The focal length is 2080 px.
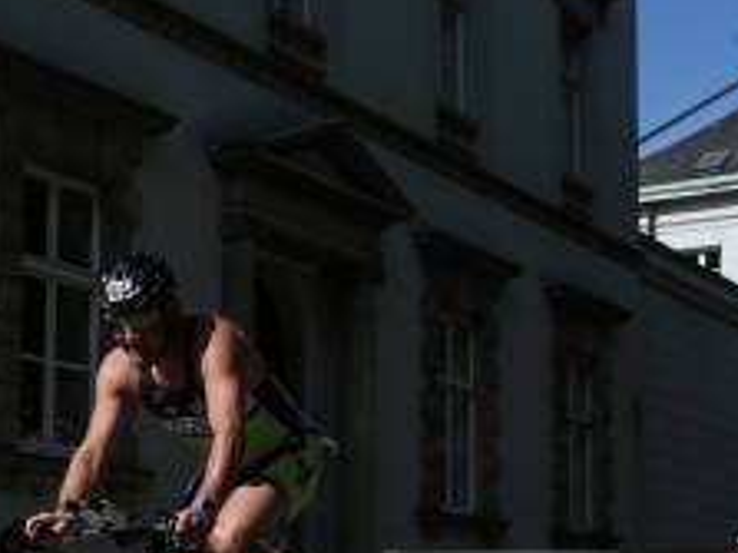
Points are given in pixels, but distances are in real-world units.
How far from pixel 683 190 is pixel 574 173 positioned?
25724 mm

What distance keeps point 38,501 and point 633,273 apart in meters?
16.4

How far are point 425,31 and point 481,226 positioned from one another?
101 inches

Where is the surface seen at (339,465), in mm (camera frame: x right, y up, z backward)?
(-321, -2055, -22693)

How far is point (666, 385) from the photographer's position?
3278 centimetres

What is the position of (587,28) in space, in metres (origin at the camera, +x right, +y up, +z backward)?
(3.14, 3.58, -30.90)

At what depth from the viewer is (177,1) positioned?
20.1 m

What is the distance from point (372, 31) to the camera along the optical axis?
24.2 m

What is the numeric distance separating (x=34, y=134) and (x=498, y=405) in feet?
33.0

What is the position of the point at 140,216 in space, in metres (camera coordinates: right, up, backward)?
(-2.06, 0.54, -18.78)

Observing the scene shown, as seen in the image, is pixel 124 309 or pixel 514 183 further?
pixel 514 183

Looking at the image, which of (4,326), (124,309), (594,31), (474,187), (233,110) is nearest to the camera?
(124,309)

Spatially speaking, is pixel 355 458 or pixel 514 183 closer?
pixel 355 458

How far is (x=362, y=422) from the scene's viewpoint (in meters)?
22.7

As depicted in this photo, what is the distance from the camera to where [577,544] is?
1097 inches

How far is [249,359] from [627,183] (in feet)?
84.8

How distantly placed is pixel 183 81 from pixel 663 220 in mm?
37083

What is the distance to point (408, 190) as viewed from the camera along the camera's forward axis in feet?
80.4

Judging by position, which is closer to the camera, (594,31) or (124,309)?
(124,309)

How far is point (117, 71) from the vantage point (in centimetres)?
1879

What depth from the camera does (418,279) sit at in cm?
2423

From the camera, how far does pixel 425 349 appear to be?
2413cm

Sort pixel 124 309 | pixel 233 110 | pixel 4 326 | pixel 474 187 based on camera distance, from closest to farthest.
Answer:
pixel 124 309, pixel 4 326, pixel 233 110, pixel 474 187
